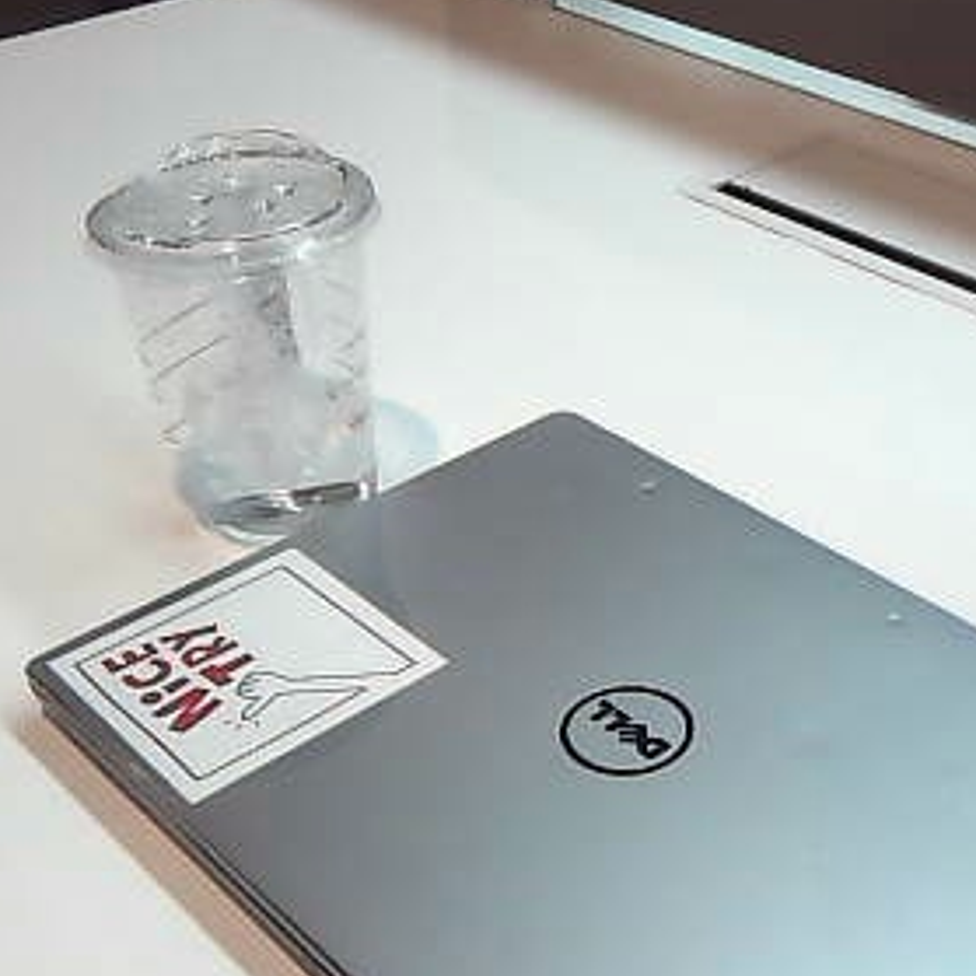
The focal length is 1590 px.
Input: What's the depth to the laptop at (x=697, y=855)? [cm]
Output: around 43.5 cm
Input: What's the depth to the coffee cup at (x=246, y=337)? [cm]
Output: around 53.0 cm
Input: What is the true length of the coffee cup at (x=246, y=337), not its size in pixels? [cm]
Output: around 13.3 cm
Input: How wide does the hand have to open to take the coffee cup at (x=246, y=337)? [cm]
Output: around 8.0 cm
